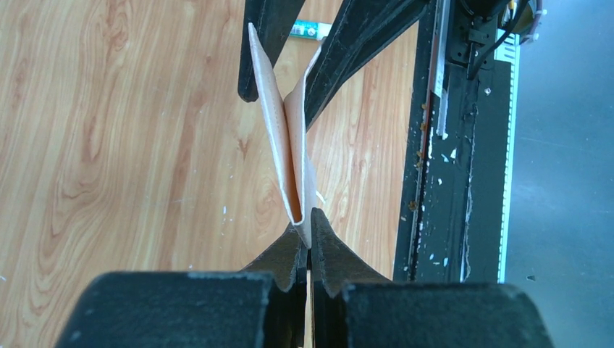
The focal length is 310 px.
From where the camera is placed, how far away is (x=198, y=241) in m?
0.34

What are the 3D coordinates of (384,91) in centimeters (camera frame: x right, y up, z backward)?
(9.4, 11.1, -40.9)

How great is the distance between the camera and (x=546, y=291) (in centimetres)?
42.3

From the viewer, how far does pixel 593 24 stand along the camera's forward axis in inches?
19.41

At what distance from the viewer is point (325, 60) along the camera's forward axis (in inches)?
4.16

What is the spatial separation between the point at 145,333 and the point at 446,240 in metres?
0.42

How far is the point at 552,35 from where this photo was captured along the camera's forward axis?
475 millimetres

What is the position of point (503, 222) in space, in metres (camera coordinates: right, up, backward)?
(0.258, -0.062, -0.421)

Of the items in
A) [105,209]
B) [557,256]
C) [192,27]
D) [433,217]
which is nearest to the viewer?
[105,209]

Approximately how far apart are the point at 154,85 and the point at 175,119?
4.5cm

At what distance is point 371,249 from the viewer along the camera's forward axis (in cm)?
38.2

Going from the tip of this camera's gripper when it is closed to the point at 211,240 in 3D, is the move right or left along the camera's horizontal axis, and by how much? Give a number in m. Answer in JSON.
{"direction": "left", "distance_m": 0.110}

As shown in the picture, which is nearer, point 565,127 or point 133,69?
point 133,69

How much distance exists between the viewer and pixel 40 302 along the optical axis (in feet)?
1.01

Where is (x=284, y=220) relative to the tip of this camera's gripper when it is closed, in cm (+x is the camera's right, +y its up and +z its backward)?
(-3.1, -3.3, -21.7)

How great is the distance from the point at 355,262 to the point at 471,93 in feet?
1.40

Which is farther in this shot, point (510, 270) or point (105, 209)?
point (510, 270)

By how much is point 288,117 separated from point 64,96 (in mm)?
350

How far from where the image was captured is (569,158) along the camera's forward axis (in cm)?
45.5

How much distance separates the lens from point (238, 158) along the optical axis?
1.188 ft

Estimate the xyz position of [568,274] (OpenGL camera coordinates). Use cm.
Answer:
(35.7, -13.6, -43.2)

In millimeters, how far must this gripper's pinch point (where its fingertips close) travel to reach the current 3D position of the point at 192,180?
241

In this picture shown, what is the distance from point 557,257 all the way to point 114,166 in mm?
578

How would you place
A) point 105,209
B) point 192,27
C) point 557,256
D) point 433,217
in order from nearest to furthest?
1. point 105,209
2. point 192,27
3. point 433,217
4. point 557,256

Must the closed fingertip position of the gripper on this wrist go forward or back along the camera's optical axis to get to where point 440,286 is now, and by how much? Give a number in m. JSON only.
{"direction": "back", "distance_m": 0.116}

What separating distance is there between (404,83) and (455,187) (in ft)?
0.51
